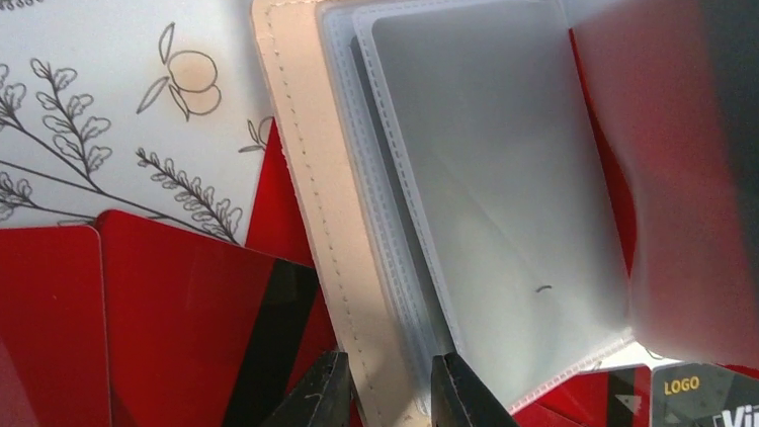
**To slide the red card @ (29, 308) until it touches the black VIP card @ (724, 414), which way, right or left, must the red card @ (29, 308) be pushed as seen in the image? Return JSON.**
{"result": "right"}

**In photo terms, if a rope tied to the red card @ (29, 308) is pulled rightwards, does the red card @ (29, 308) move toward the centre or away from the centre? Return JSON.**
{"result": "toward the centre"}

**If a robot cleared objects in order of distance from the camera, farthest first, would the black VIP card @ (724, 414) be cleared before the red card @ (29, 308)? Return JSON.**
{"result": "yes"}

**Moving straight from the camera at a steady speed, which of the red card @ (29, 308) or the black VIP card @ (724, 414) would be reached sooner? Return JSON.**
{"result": "the red card"}

